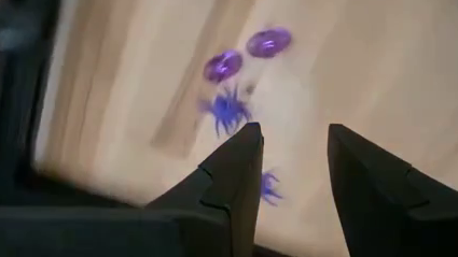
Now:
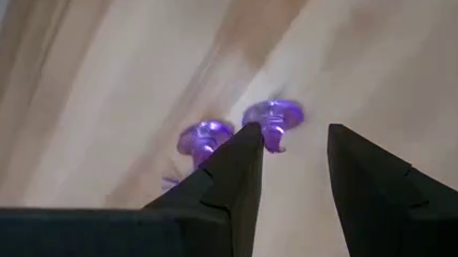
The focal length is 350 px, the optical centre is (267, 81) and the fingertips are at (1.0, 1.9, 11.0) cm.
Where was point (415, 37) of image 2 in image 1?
out of view
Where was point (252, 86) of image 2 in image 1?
[250, 22]
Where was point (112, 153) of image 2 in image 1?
[160, 84]
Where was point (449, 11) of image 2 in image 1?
out of view
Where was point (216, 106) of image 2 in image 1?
[226, 41]
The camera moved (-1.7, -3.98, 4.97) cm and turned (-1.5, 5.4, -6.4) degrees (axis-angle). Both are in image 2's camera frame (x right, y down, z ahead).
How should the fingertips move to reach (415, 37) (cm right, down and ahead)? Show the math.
Same point in image 1: out of view, so can't triangulate
Depth by eye ≈ 12.2 cm
Right of the camera = (x − centre x) × depth ÷ focal length = (415 − 267) × 12.2 ÷ 350 = 5.2 cm
Down from the camera = (y − centre y) × depth ÷ focal length = (37 − 81) × 12.2 ÷ 350 = -1.5 cm
From the fingertips = (right, down, depth) − fingertips = (5.2, -1.5, 12.2) − (1.0, 1.9, 11.0) = (4.2, -3.4, 1.2) cm
Between the fingers? no
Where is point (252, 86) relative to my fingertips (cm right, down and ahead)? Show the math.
Same point in image 1: (250, 22)
Lens distortion: small
With the camera's turn undone = (250, 22) rotated by (1.5, -5.4, 6.4) degrees = (224, 9)
Shift in y = 9 − 86 = -77 px
Pixels from centre = 9 − 81 = -72 px
Depth = (focal length × move down − pixels from centre × move ahead) ÷ shift = (350 × (-3.98) − (-72) × 4.97) ÷ (-77) = (-1393 − (-357.84)) ÷ (-77) = -1035.16 ÷ (-77) = 13.4 cm
Right of the camera = (x − centre x) × depth ÷ focal length = (252 − 267) × 13.4 ÷ 350 = -0.6 cm
Down from the camera = (y − centre y) × depth ÷ focal length = (86 − 81) × 13.4 ÷ 350 = 0.2 cm
From the fingertips = (right, down, depth) − fingertips = (-0.6, 0.2, 13.4) − (1.0, 1.9, 11.0) = (-1.6, -1.7, 2.4) cm
Between the fingers? no
